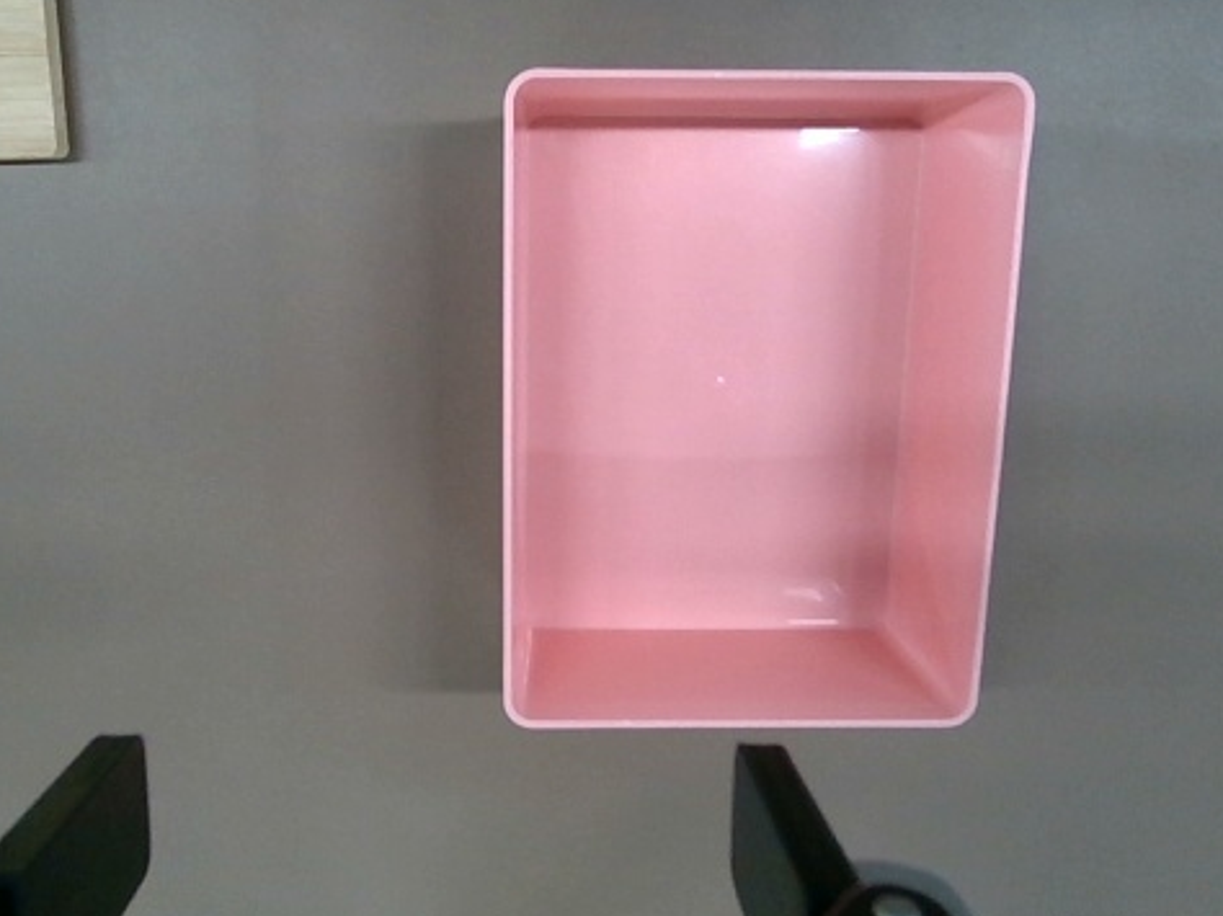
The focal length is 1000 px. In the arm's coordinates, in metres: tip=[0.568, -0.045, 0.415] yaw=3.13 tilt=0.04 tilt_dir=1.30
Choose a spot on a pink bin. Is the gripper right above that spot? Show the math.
Pink bin: pixel (762, 264)
Where the gripper would land: (496, 388)
Error right in the picture ≈ 0.150 m
Error up in the picture ≈ 0.068 m
Picture right, in the arm's axes = (cos(yaw), sin(yaw)) = (cos(3.13), sin(3.13)) = (-1.000, 0.012)
Picture up, in the arm's axes = (-sin(yaw), cos(yaw)) = (-0.012, -1.000)
Move = error right × picture right + error up × picture up = 0.150 × (-1.000, 0.012) + 0.068 × (-0.012, -1.000) = (-0.151, -0.066) m
New position = tip + move = (0.568, -0.045) + (-0.151, -0.066) = (0.417, -0.111) m
Distance to move = √((-0.151)² + (-0.066)²) = 0.165 m
Lined up (within 0.02 m)? 0.165 ≥ 0.02, so no
